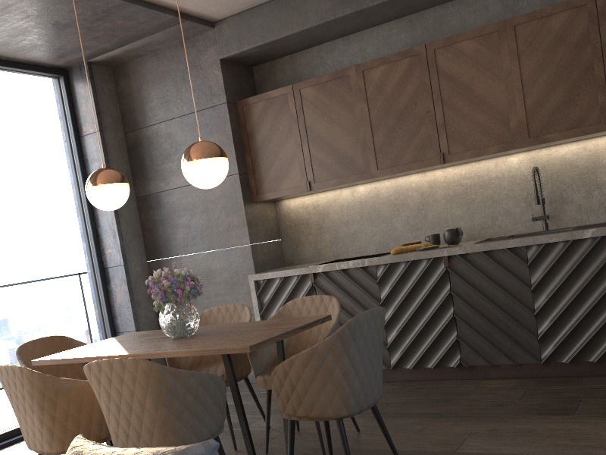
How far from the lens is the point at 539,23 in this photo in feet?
15.0

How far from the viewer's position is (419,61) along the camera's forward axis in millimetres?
4990

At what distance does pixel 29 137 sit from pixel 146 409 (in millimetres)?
3762

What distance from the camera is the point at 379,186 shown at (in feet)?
18.3

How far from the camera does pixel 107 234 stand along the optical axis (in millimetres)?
6030

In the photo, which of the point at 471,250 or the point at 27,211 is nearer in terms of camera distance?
the point at 471,250

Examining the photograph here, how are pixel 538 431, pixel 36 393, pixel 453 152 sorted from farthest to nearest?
pixel 453 152
pixel 538 431
pixel 36 393

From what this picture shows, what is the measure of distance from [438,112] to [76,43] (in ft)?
9.56

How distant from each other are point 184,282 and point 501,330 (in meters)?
2.30

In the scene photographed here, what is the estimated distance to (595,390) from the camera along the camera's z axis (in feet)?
13.1

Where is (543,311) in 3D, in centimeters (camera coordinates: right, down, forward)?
(160, 56, 444)

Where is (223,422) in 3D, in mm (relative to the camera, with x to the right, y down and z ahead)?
(-359, 872, 2940)

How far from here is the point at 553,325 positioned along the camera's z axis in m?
4.40

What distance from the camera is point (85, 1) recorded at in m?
4.70

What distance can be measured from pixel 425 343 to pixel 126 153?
10.7ft

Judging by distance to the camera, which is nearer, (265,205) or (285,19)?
(285,19)

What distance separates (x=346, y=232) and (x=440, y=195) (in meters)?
0.88

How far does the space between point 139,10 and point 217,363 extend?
264cm

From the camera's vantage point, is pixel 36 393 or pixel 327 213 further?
pixel 327 213

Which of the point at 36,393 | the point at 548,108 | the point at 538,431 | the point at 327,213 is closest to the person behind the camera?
the point at 36,393

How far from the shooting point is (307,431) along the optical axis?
161 inches

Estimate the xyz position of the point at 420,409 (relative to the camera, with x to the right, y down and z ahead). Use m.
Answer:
(0.75, 1.15, 4.17)

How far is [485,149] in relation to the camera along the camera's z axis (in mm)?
4780
